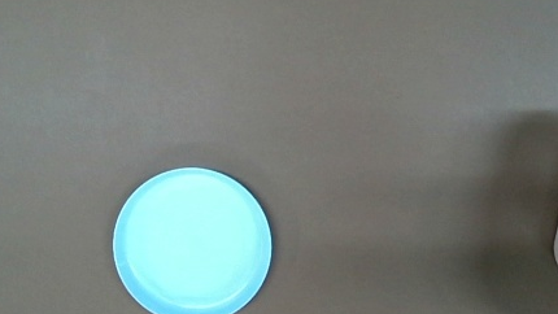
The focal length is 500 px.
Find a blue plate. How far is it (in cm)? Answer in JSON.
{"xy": [192, 245], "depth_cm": 60.5}
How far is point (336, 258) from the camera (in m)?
0.609
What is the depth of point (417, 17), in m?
0.589
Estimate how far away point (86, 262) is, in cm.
60.9
